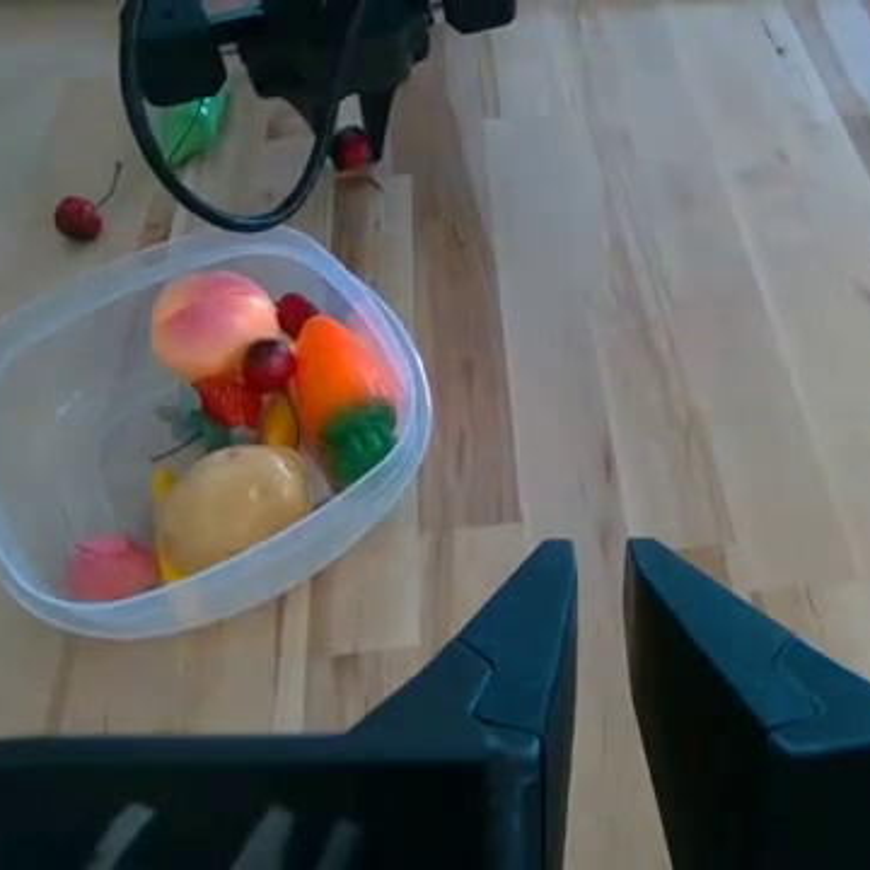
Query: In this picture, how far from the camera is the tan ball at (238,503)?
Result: about 11.2 inches
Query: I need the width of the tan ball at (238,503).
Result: about 1.5 inches
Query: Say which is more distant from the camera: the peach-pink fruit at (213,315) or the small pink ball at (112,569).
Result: the peach-pink fruit
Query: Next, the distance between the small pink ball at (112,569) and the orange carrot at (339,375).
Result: about 4.5 inches
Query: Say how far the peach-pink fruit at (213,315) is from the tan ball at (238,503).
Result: about 3.7 inches
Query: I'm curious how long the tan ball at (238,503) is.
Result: about 2.3 inches
